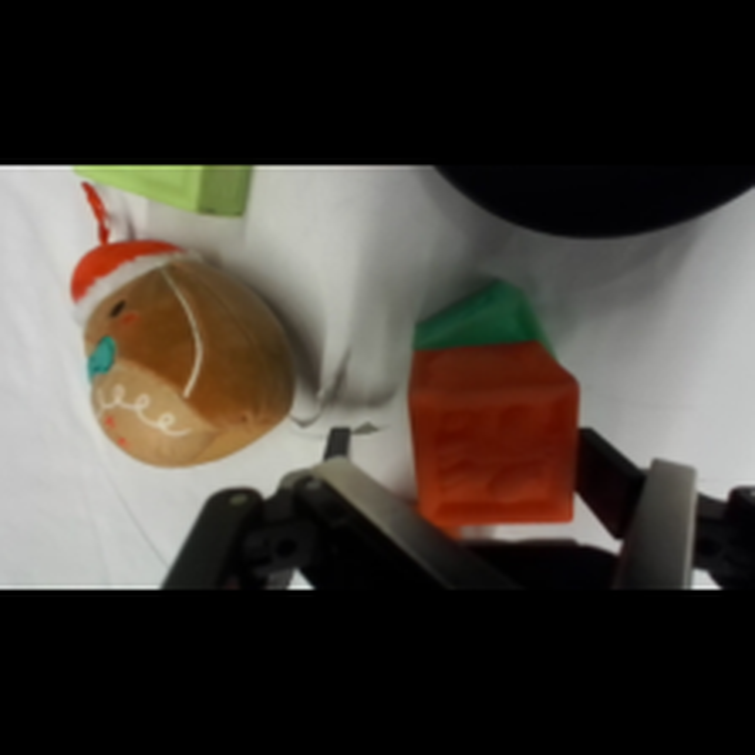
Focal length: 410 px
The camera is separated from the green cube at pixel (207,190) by 7.1 in.
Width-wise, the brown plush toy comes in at 4.4 in.
